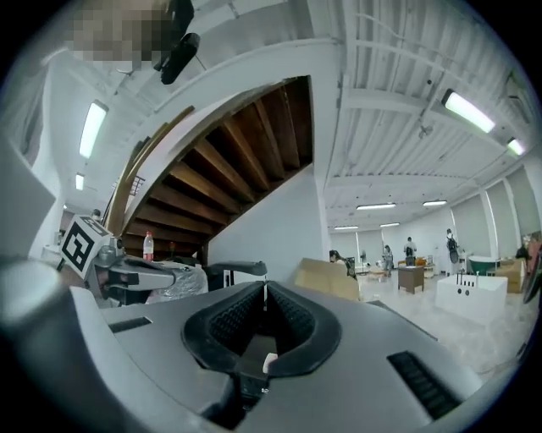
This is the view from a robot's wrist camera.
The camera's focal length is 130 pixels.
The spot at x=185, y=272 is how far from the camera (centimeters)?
approximately 64.6 centimeters
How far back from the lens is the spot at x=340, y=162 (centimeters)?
approximately 187.1 centimeters
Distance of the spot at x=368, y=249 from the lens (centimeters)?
approximately 444.6 centimeters
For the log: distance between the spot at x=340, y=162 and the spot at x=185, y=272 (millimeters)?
approximately 2421 millimeters
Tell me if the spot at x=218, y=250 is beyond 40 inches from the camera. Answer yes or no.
yes
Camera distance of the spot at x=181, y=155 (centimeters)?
approximately 73.2 centimeters
